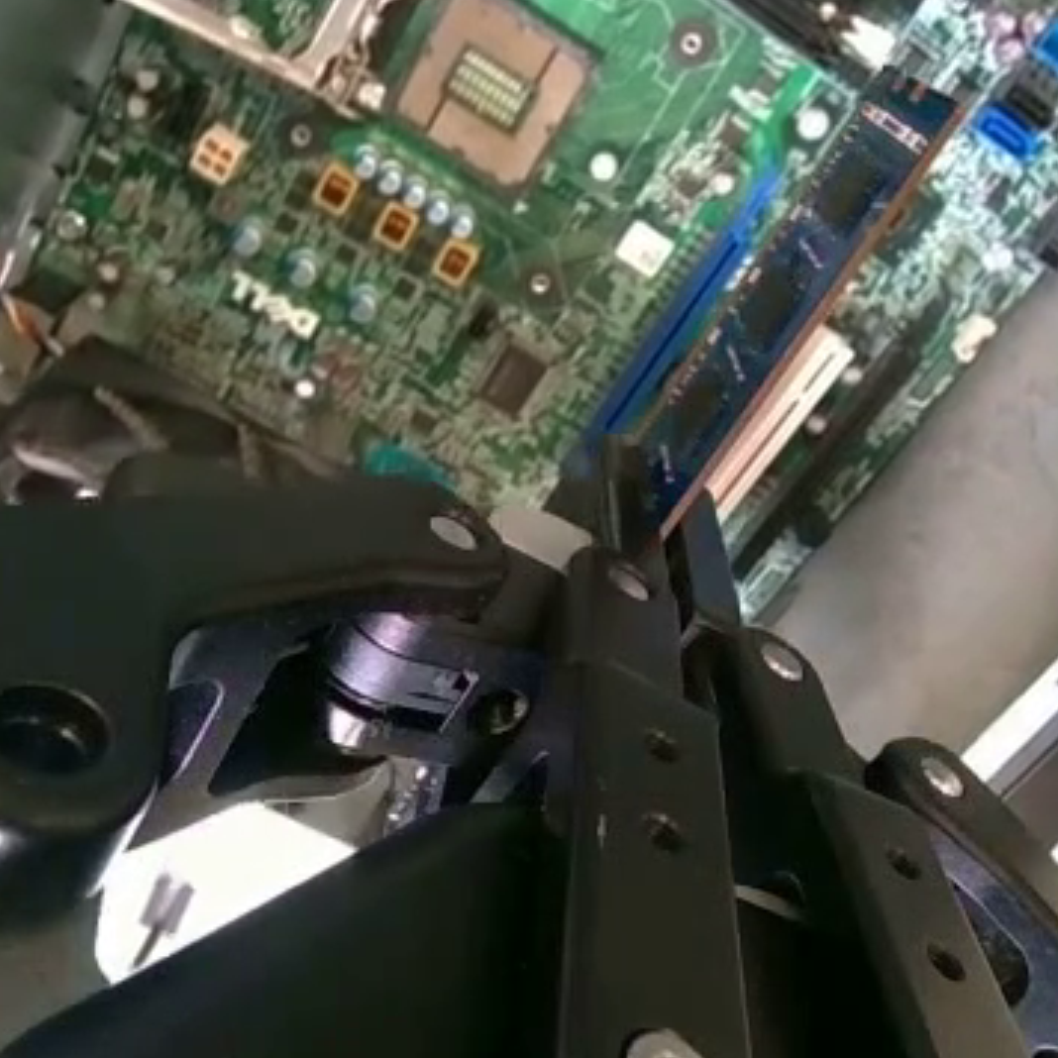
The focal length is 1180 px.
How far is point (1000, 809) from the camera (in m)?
0.115
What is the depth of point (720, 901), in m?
0.078
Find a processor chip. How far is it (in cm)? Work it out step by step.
Pixel: (494, 78)
Edge pixels: (452, 150), (533, 15)
Size in pixels = √((533 - 452)² + (150 - 15)²) = 157 px
Physical size ≈ 4.0 cm
Depth = focal length · physical size / size in pixels = 1180 · 4.0 / 157 = 30.1 cm
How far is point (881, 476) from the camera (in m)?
0.365
